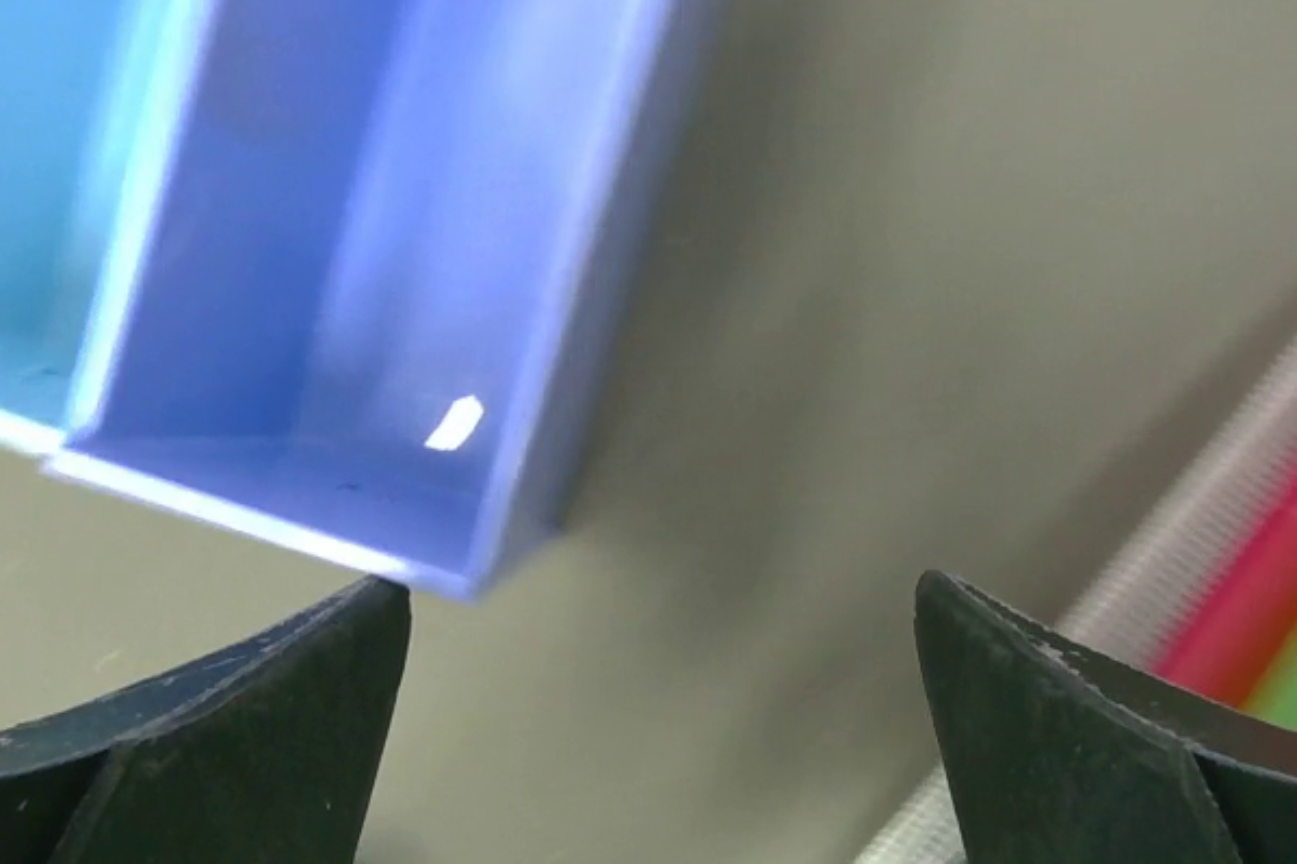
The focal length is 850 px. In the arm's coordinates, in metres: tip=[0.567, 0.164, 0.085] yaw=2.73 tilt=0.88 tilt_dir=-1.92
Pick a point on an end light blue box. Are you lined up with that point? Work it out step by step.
End light blue box: at (347, 351)
Going straight down, the gripper lands at: (681, 562)
Offset right in the image: about -0.083 m
Offset up in the image: about 0.051 m
Image right, in the arm's axes = (cos(yaw), sin(yaw)) = (cos(2.73), sin(2.73)) = (-0.916, 0.400)
Image up, in the arm's axes = (-sin(yaw), cos(yaw)) = (-0.400, -0.916)
Move = offset right * image right + offset up * image up = -0.083 * (-0.916, 0.400) + 0.051 * (-0.400, -0.916) = (0.056, -0.080) m
Target = tip + move = (0.567, 0.164) + (0.056, -0.080) = (0.623, 0.084) m
Length of the move = sqrt(0.056^2 + (-0.080)^2) = 0.098 m
Lined up (within 0.02 m)? 0.098 >= 0.02, so no
